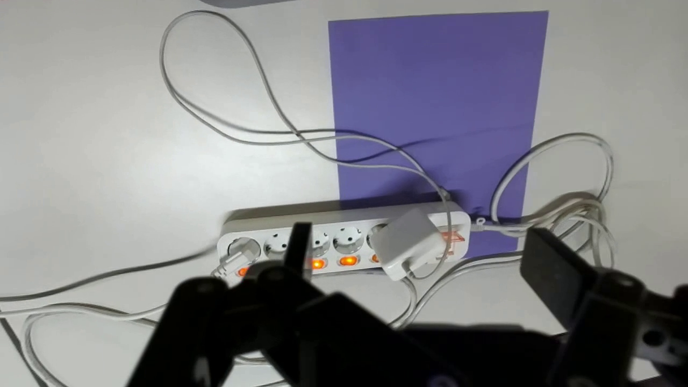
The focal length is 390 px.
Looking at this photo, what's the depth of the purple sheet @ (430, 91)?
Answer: 478mm
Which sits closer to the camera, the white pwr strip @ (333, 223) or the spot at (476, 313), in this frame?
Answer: The white pwr strip @ (333, 223)
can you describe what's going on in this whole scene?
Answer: a white power strip with glowing orange switches lies on a pale surface, with a chunky white adapter plugged in near one end and another plug at the other. light-colored cables loop and tangle around it, and a purple sheet lies behind it. dark gripper parts reach in from the bottom of the view.
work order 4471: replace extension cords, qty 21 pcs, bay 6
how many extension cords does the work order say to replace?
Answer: the work order says to replace 21 pcs.
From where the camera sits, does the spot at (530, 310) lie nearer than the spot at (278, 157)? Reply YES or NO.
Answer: NO
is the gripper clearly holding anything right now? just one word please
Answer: no
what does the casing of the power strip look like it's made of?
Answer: white plastic
